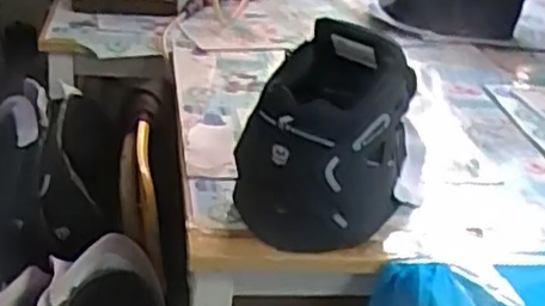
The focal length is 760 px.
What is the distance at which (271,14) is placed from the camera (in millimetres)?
1411

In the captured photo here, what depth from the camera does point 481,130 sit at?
1123 mm

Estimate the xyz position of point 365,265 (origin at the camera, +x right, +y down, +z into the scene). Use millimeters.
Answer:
(93, 113, 776)

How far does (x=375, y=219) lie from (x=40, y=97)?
453 mm

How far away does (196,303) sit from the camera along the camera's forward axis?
78.0 centimetres

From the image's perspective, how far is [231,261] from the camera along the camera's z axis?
29.30 inches

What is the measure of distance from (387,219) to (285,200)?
14.6 centimetres

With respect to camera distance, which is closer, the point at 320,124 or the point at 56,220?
the point at 320,124

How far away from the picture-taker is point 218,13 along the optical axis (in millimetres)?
1366

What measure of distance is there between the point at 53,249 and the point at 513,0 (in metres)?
1.06

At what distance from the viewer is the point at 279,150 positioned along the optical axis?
70.2 cm

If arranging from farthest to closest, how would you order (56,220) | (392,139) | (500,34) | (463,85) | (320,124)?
(500,34) > (463,85) > (56,220) > (392,139) > (320,124)

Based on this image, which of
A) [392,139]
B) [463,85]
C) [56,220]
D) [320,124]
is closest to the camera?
[320,124]

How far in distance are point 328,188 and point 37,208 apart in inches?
14.58

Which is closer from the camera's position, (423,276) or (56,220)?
(423,276)

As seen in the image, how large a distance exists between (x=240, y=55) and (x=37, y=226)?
0.47 m

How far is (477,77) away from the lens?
1.30 meters

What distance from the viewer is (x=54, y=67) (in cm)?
120.0

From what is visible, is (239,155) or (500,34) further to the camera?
(500,34)

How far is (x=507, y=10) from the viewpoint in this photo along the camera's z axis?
60.41 inches

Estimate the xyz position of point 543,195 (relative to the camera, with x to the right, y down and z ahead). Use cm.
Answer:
(33.0, 5.1, 94.6)

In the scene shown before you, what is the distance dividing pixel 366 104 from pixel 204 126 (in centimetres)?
32.2

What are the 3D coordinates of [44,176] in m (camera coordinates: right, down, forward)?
(-0.268, 0.027, 0.893)
